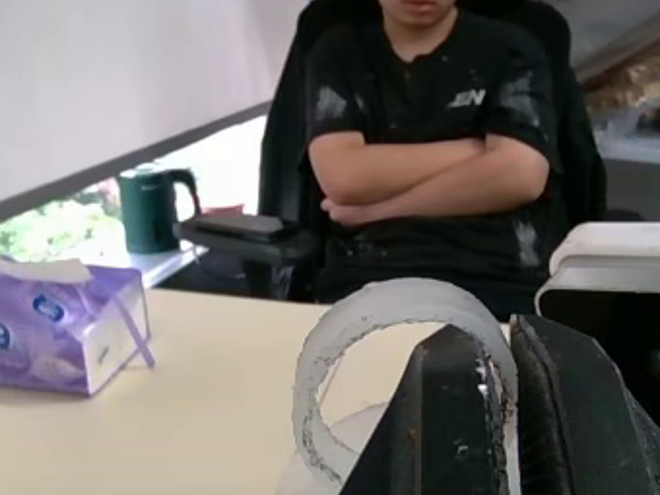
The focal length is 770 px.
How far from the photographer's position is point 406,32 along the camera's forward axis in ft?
3.740

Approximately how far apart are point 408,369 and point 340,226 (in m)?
1.092

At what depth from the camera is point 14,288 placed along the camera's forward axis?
0.542 m

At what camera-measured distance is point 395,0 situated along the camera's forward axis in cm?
109.4

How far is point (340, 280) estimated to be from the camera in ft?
3.721

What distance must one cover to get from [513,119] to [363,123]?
0.221 m

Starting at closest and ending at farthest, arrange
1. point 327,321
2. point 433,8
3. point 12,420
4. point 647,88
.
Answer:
point 327,321
point 12,420
point 433,8
point 647,88

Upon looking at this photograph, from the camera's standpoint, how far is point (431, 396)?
0.076 meters

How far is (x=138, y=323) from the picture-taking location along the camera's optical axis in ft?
1.956

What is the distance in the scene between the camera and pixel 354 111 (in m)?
1.155

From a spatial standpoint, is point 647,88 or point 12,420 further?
point 647,88

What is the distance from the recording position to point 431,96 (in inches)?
45.21

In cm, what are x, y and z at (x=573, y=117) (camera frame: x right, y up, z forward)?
(41.3, 22.1, 127.9)

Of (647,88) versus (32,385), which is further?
(647,88)

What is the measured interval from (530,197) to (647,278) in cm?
95.5

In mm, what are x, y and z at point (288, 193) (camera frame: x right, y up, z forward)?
(-68, 88, 1307)

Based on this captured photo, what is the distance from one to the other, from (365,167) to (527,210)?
0.242 meters

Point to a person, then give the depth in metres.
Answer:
(433, 107), 1.146 metres
